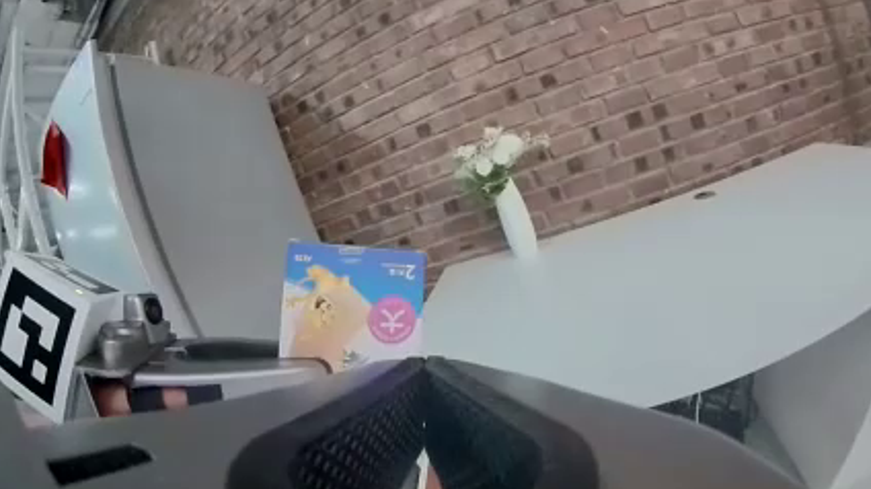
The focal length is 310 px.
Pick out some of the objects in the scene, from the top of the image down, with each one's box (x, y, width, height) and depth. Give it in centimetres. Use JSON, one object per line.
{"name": "white flower bouquet", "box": [452, 127, 96, 74], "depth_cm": 64.8}
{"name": "white flower vase", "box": [495, 181, 43, 78], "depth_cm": 73.4}

